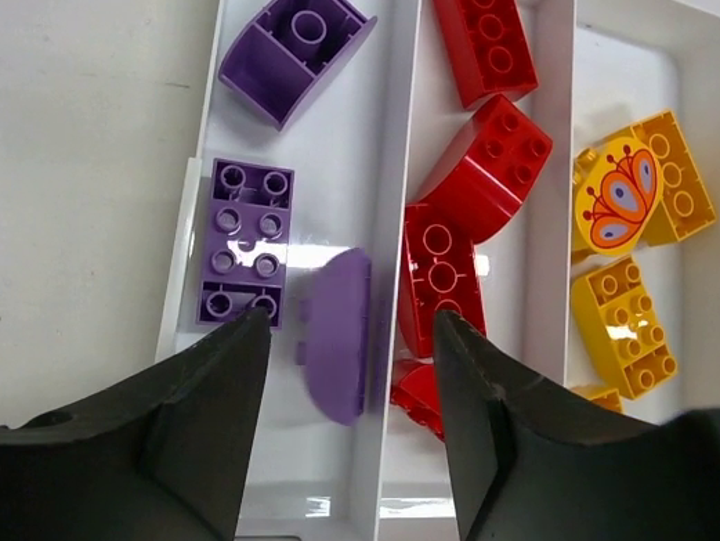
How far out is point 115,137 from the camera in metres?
0.219

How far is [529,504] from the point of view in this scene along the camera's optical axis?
0.064m

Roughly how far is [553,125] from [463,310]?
0.340ft

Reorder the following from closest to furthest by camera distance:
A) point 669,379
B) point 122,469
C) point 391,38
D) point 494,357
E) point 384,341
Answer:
point 122,469 < point 494,357 < point 384,341 < point 391,38 < point 669,379

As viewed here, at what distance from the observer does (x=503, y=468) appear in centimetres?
7.6

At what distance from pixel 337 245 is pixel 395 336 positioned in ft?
0.154

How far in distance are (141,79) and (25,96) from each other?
43 millimetres

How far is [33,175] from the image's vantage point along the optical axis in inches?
8.25

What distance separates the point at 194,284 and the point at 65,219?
56 millimetres

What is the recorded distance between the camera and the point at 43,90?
21.4cm

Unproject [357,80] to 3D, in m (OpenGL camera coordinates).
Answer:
(-0.001, 0.087, -0.247)

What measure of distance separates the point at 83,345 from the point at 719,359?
0.954 feet

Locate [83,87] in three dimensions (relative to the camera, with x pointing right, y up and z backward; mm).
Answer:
(-111, 73, -218)

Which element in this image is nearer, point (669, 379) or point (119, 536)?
point (119, 536)

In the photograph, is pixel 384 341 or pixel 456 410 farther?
pixel 384 341

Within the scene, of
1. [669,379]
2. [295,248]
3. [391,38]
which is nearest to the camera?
[295,248]

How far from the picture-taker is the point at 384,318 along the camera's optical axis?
0.695 ft

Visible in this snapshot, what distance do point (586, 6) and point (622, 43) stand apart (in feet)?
0.127

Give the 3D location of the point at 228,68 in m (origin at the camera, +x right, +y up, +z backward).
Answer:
(-0.049, 0.076, -0.202)

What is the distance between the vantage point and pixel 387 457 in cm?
23.2

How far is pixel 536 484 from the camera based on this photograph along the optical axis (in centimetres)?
6.1

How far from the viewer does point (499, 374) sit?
0.097m

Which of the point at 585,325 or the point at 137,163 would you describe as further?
the point at 585,325
